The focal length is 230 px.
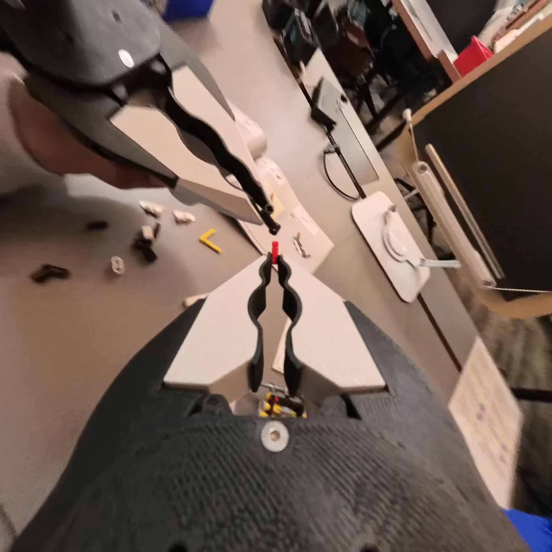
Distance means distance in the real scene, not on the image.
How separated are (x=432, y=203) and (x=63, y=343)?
46.2 cm

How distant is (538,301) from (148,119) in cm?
49.0

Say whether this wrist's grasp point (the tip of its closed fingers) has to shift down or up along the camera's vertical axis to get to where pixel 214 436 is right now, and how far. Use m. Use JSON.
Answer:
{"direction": "down", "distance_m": 0.049}

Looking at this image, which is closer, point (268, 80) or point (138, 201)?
point (138, 201)

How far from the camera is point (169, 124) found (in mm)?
134

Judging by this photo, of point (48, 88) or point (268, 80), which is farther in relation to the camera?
point (268, 80)

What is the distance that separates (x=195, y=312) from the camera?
88mm

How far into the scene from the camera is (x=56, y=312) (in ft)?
0.633

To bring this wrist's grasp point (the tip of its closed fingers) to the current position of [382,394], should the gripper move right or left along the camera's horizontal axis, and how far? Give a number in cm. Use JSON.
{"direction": "right", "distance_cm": 2.9}

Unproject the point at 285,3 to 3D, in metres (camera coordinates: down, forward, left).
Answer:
(-0.554, 0.471, -0.019)

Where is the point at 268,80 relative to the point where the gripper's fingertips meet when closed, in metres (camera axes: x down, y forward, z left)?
(-0.361, 0.292, 0.014)

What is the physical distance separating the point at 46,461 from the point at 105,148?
218 millimetres

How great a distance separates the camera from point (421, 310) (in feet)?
1.587

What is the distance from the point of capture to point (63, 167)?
15.6 centimetres

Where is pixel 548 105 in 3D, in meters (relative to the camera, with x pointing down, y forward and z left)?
(-0.203, 0.275, -0.324)

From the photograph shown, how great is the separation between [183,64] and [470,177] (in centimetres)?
36.7

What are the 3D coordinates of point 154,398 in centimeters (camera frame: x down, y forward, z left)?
(3.2, 6.0, 3.2)

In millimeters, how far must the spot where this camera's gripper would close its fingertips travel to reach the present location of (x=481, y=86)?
372

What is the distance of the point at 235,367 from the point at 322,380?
0.025m

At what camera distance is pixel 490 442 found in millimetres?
470

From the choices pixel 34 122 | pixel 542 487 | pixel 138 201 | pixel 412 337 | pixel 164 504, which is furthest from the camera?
pixel 542 487

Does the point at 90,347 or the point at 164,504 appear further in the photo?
the point at 90,347

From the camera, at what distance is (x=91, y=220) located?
0.226 m

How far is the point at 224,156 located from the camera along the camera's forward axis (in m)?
0.155

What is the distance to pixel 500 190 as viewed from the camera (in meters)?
0.307

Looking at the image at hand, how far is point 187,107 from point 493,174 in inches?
15.01

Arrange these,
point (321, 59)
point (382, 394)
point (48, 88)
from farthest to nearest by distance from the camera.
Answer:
1. point (321, 59)
2. point (48, 88)
3. point (382, 394)
